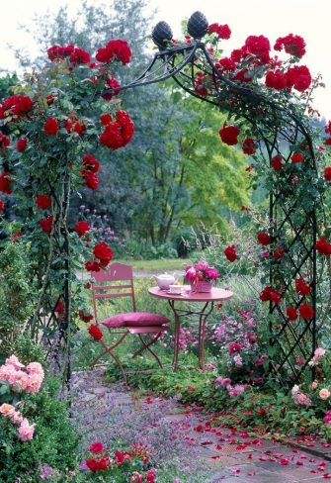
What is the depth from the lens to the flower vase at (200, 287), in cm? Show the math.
Opposite edges: (190, 287), (212, 287)
True size across the view ≈ 18.1 cm
Apparent size = 212 - 190 = 22 px
Focal length ≈ 780 px
Distance = focal length * true size / apparent size = 780 * 18.1 / 22 = 641.7 cm
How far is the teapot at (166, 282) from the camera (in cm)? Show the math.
Opposite edges: (155, 280), (175, 280)
True size across the view ≈ 17.2 cm
Apparent size = 175 - 155 = 20 px
Distance = focal length * true size / apparent size = 780 * 17.2 / 20 = 670.8 cm
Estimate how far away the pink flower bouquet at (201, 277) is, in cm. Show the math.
Opposite edges: (184, 276), (219, 276)
True size across the view ≈ 28.6 cm
Apparent size = 219 - 184 = 35 px
Distance = focal length * true size / apparent size = 780 * 28.6 / 35 = 637.4 cm
